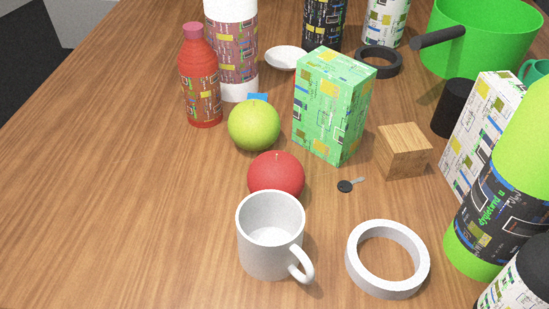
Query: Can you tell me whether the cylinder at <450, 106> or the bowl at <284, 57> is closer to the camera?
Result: cylinder
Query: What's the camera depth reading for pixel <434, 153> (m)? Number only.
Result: 0.623
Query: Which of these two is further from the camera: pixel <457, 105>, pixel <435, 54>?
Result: pixel <435, 54>
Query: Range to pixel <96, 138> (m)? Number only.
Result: 0.634
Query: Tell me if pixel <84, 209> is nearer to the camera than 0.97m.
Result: yep
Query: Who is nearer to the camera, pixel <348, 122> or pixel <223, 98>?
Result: pixel <348, 122>
